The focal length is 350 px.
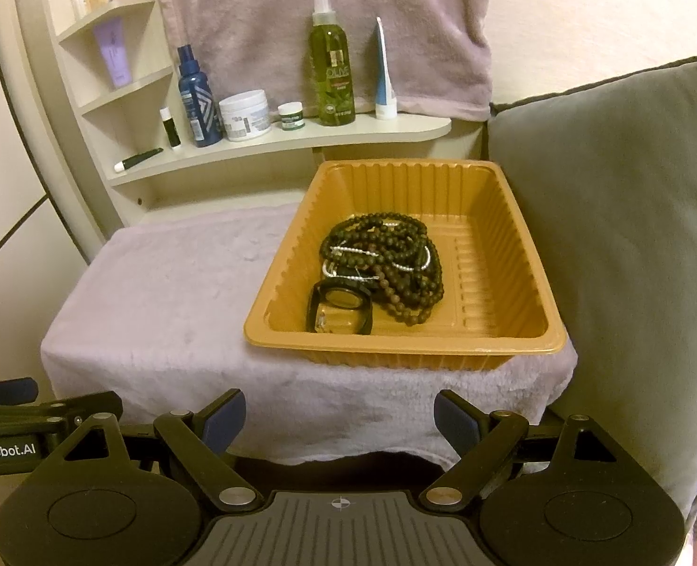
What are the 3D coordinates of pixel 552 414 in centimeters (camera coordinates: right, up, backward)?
(21.8, -13.6, -31.0)

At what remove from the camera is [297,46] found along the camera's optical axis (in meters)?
0.38

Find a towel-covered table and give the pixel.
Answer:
[167, 286]

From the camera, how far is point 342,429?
32.4cm

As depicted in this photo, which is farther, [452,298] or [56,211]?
[56,211]

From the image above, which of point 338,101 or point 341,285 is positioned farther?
point 338,101

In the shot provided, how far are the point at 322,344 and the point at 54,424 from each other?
0.17 m

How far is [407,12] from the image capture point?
340 mm

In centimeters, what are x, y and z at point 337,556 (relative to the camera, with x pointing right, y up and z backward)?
(-0.1, -3.9, -3.9)

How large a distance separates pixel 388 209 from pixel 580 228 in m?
0.23

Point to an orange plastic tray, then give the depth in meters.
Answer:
(530,262), 0.246 meters

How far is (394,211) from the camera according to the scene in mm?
420

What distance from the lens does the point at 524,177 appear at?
1.077 ft

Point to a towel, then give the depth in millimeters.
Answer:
[429, 47], 373 millimeters

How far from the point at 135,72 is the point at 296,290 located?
45.1 centimetres

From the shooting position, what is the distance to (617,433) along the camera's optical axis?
0.713 ft

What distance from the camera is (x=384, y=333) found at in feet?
0.97

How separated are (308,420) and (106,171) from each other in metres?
0.47

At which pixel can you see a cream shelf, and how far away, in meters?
(294,135), 0.412 meters

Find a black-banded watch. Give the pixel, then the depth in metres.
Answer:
[342, 303], 0.308 metres

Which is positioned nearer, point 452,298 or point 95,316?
point 452,298

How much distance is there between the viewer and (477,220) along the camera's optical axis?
392mm

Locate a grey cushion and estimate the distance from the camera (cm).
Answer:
(624, 243), 21.3 cm
